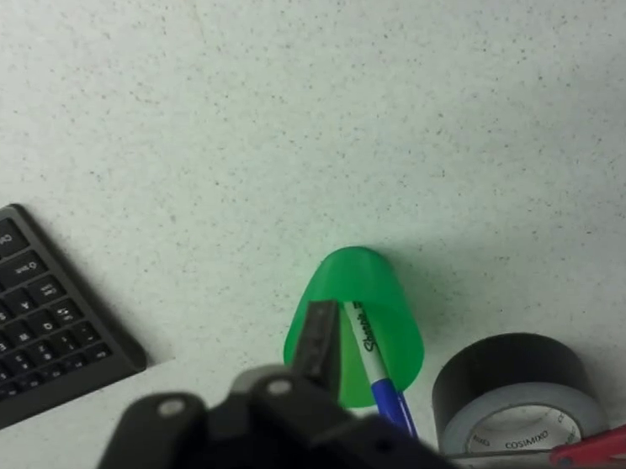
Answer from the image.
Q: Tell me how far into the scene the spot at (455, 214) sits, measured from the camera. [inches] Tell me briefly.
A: 15.0 inches, roughly.
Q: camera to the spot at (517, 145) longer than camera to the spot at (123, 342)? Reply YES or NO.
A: NO
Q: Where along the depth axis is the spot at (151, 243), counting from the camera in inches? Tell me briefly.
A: Depth: 16.0 inches.
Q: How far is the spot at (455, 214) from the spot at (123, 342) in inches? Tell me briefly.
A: Best guess: 9.3 inches.
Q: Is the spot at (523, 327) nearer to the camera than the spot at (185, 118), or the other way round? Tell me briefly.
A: The spot at (185, 118), it seems.
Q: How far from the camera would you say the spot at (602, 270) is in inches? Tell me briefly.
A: Depth: 15.5 inches.
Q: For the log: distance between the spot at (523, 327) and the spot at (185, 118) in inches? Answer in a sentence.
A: My estimate is 10.3 inches.
